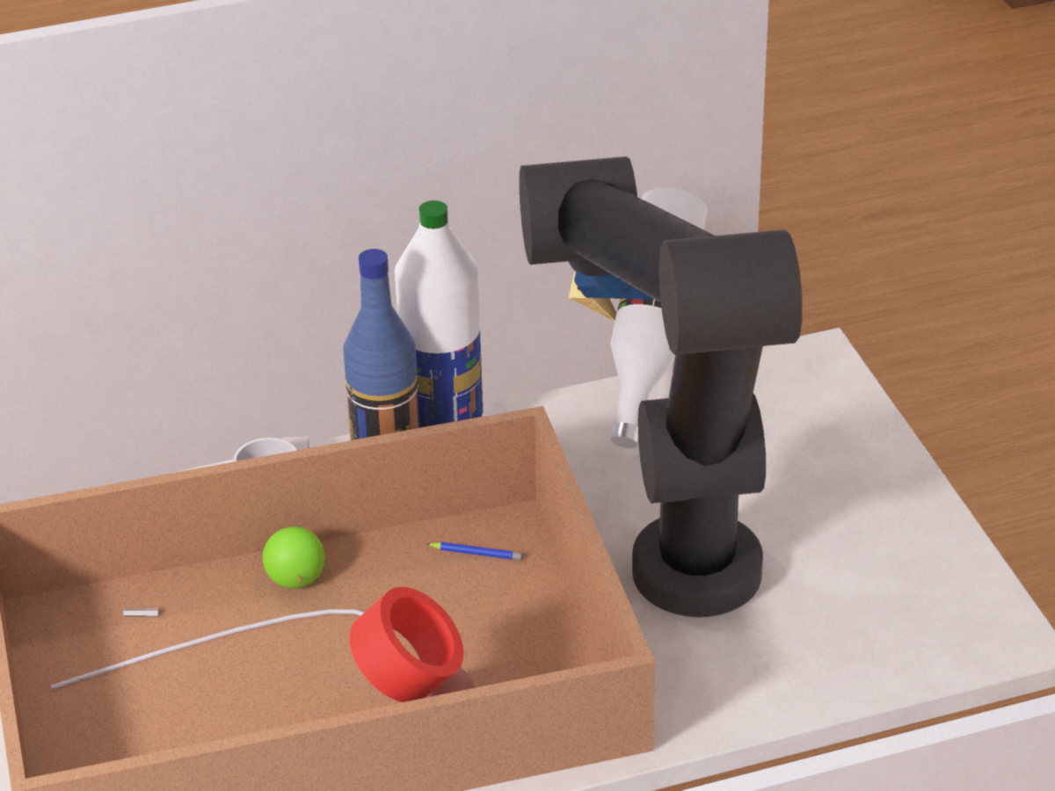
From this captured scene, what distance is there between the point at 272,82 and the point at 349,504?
51.3 centimetres

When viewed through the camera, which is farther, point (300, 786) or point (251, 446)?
point (251, 446)

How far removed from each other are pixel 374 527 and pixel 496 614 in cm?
18.7

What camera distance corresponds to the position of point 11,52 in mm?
2727

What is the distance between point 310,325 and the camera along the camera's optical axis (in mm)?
3073

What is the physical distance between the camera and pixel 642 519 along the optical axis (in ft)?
8.884

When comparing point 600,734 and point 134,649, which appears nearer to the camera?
point 600,734

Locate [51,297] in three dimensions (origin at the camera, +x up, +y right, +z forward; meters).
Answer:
(0.114, -0.552, 2.931)

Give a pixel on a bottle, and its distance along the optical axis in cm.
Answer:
(379,359), 261.6 cm

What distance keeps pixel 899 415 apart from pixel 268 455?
2.371 ft

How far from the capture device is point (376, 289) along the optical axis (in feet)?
8.481

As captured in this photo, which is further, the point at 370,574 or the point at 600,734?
the point at 370,574

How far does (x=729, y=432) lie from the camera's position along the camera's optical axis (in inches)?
95.82

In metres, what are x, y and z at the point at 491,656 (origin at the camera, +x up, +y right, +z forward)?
(-0.263, -0.037, 2.544)

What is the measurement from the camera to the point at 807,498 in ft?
8.956

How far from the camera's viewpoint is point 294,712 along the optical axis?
2.488m

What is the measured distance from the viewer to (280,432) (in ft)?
10.358

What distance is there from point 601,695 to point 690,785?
1057 mm
